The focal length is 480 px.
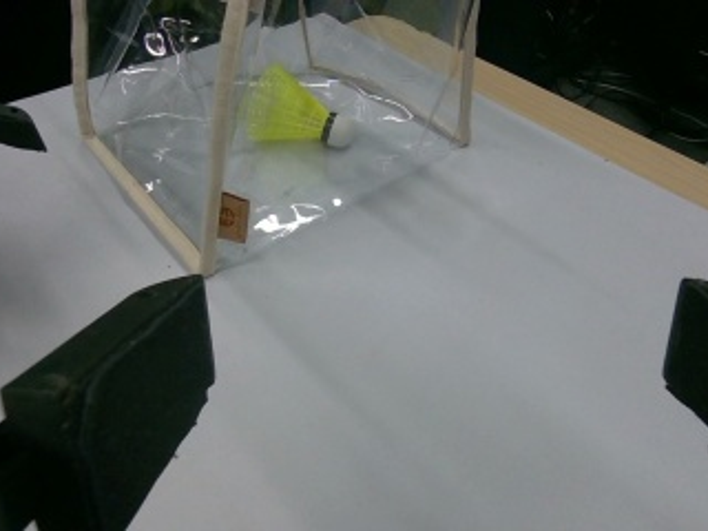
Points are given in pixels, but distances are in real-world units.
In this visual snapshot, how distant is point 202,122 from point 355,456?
320 mm

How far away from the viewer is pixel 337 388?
0.26m

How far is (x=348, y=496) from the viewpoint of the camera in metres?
0.23

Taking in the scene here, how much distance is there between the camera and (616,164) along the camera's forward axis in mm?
387

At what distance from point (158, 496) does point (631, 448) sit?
23.2cm

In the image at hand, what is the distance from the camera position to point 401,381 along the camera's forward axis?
0.26m

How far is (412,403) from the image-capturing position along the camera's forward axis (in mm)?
255

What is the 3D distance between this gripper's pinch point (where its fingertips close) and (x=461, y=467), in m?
0.15

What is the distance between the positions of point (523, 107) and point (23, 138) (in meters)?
0.43

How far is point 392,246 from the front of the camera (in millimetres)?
331

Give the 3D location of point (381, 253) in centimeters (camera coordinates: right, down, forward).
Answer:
(2.0, -0.8, 32.7)

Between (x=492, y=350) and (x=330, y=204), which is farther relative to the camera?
(x=330, y=204)

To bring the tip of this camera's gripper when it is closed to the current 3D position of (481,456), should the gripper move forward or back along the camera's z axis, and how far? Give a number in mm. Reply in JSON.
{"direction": "forward", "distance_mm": 123}

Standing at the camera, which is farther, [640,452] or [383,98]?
[383,98]

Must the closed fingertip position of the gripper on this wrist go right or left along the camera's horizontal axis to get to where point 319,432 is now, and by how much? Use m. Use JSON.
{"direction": "left", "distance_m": 0.036}

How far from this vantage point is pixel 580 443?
0.24 meters

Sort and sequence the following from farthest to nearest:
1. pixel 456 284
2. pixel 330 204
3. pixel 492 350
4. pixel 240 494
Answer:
pixel 330 204 > pixel 456 284 > pixel 492 350 > pixel 240 494

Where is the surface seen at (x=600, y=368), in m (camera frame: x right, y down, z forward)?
(0.141, 0.059, 0.263)

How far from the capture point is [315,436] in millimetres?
245

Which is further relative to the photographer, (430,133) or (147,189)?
(430,133)

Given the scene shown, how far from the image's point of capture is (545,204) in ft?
1.17

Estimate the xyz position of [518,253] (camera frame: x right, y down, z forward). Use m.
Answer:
(0.114, -0.008, 0.323)

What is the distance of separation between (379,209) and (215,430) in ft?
0.61

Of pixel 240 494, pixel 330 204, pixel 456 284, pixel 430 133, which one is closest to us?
pixel 240 494

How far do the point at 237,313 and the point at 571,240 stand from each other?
0.23 meters

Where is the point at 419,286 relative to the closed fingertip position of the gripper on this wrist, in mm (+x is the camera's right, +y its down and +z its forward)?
(24, 7, 197)

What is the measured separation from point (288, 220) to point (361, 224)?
5.3 centimetres
